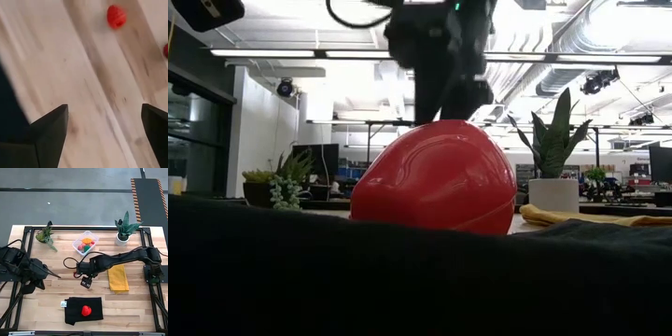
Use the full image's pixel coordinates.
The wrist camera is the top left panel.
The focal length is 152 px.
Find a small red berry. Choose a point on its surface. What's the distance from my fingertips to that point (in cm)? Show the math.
Where the fingertips would meet: at (107, 110), depth ≈ 10.9 cm
Small red berry: at (116, 17), depth ≈ 17.8 cm
Forward = object depth - fingertip depth = 17.8 - 10.9 = 6.9 cm
Right of the fingertips ≈ 1.8 cm
Down from the fingertips ≈ -9.8 cm
Total distance = √(forward² + right² + down²) = √(6.9² + 1.8² + (-9.8)²) = 12.1 cm
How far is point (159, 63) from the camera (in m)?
0.195
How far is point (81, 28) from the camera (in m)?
0.201
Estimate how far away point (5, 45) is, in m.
0.213
